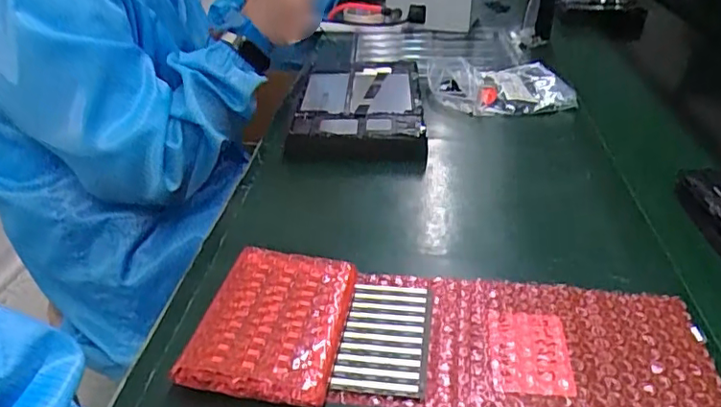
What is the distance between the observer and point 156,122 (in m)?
0.606

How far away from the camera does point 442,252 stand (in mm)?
486

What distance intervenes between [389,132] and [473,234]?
187mm

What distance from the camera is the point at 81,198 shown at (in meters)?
0.650

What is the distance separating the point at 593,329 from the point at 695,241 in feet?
0.472

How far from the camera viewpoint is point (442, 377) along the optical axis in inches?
14.26

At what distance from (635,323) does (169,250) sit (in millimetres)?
538

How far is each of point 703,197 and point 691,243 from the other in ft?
0.220

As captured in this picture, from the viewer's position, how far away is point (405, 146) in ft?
2.043

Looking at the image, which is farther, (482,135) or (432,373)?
(482,135)

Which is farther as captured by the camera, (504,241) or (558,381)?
(504,241)

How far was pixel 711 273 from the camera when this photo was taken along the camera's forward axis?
443mm

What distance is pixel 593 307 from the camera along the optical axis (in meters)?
0.412

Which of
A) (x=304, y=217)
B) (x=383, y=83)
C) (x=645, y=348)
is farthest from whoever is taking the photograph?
(x=383, y=83)

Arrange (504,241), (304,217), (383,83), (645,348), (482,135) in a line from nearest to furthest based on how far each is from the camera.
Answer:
1. (645,348)
2. (504,241)
3. (304,217)
4. (482,135)
5. (383,83)

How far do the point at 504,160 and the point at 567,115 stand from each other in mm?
204

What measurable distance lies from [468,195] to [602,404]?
0.812 feet

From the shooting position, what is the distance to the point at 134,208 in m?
0.665

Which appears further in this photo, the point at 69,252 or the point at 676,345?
the point at 69,252

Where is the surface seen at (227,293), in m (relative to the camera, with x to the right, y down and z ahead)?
(-0.093, 0.063, 0.399)

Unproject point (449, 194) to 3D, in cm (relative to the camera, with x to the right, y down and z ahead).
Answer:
(8.7, -0.9, 55.5)

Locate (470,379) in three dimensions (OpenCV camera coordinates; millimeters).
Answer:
(70, 111, 361)

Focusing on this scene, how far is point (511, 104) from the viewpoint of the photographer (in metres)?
0.735
